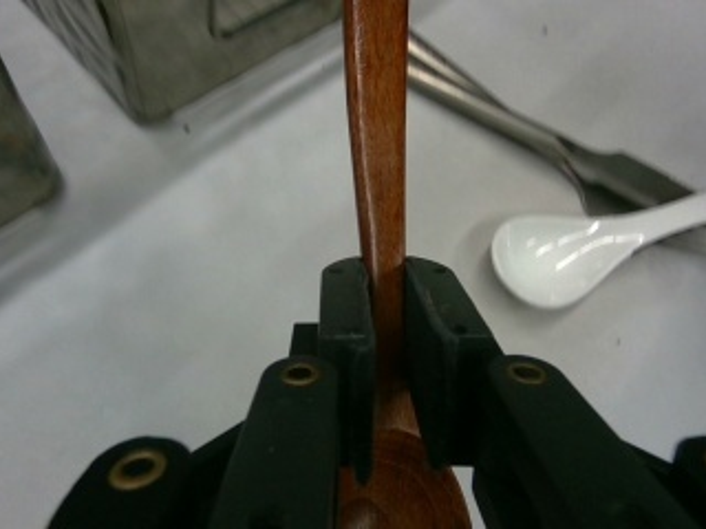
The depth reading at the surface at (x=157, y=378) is 164 mm.
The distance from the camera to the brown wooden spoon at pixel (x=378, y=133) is 90 mm.
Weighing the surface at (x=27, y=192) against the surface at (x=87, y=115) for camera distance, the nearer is the surface at (x=27, y=192).
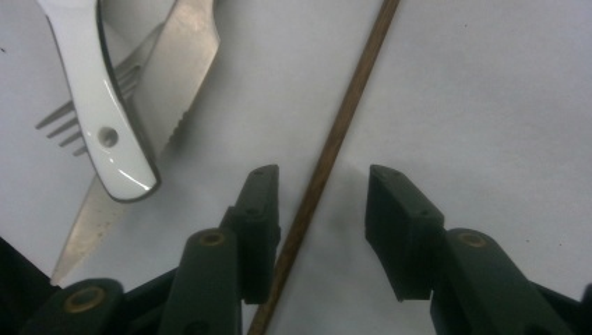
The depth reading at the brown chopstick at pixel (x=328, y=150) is 116 mm.
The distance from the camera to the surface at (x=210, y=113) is 119 mm.
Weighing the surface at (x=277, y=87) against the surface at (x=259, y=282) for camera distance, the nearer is the surface at (x=259, y=282).
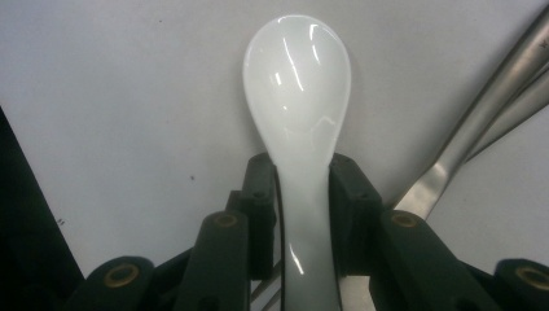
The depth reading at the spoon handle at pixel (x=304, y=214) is 78 mm.
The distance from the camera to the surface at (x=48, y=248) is 121 mm.
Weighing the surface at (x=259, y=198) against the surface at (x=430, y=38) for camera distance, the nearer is the surface at (x=259, y=198).
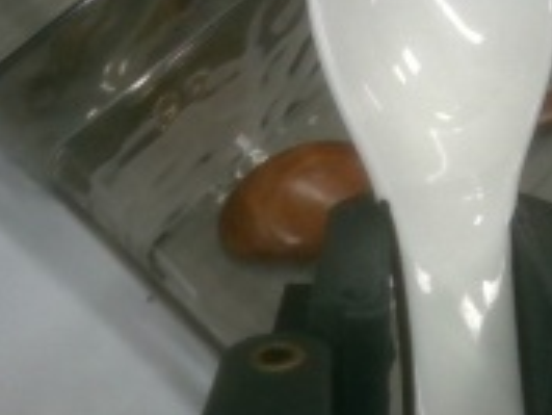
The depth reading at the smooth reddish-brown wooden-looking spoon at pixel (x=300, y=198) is 235 mm.
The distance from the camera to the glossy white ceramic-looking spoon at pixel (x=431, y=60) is 83 mm.
